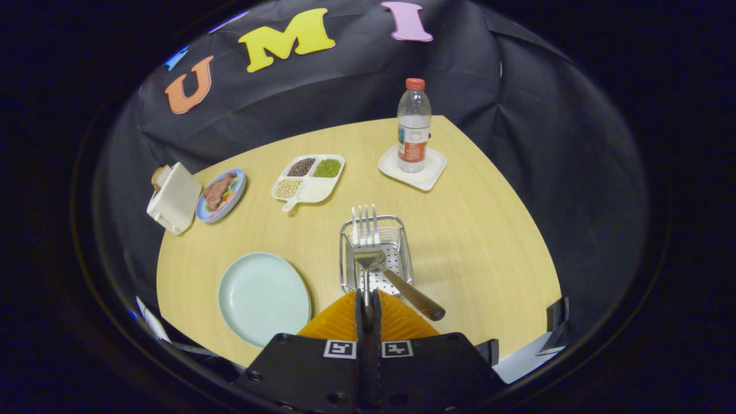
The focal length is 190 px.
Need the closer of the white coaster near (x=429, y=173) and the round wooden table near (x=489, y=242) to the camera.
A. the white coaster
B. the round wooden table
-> B.
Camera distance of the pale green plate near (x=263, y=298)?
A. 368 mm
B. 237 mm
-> B.
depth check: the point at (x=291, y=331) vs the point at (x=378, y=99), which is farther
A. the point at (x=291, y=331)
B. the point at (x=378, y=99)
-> B.
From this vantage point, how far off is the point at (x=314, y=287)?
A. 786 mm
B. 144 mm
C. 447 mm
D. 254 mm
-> D.
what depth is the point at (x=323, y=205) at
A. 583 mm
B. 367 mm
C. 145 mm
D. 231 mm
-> B.
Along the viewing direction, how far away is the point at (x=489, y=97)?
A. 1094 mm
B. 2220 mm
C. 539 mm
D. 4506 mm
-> C.
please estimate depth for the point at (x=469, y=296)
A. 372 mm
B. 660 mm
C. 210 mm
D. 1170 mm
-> C.
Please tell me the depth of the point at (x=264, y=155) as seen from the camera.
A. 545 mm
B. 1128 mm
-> A.
